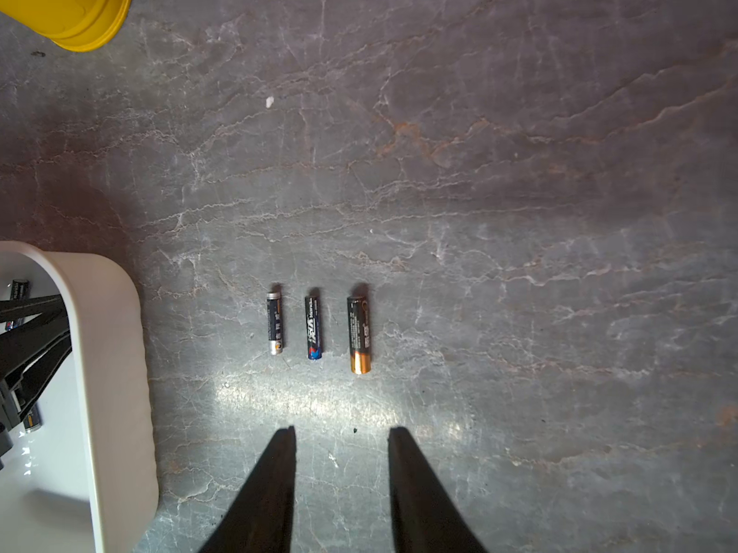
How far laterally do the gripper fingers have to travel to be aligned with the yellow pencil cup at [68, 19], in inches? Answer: Left: 7.4 inches
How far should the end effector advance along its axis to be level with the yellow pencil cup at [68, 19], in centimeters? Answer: 19.9 centimeters
